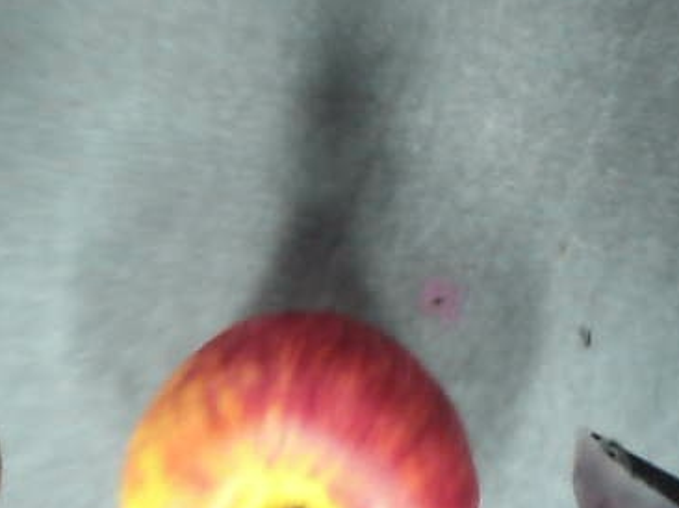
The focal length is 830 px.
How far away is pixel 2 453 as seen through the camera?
0.390 feet

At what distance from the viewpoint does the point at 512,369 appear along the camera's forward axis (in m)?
0.213

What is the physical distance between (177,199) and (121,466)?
2.85 inches

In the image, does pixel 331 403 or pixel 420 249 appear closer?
pixel 331 403

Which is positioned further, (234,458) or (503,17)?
(503,17)

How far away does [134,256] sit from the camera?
8.61 inches

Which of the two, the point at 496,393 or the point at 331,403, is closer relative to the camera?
the point at 331,403

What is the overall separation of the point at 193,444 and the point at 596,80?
5.30 inches

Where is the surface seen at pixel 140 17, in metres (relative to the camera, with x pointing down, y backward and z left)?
(-0.062, -0.220, 0.052)

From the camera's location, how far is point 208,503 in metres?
0.151

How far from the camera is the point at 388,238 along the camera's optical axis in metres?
0.215

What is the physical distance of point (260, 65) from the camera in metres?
0.218

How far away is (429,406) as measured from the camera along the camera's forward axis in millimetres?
159

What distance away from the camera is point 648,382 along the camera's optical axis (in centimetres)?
21.1

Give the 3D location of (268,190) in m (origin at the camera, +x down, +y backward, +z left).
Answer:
(-0.017, -0.217, 0.019)

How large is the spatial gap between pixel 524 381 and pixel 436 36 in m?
0.090

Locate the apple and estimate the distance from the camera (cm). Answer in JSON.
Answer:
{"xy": [295, 495], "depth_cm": 15.3}
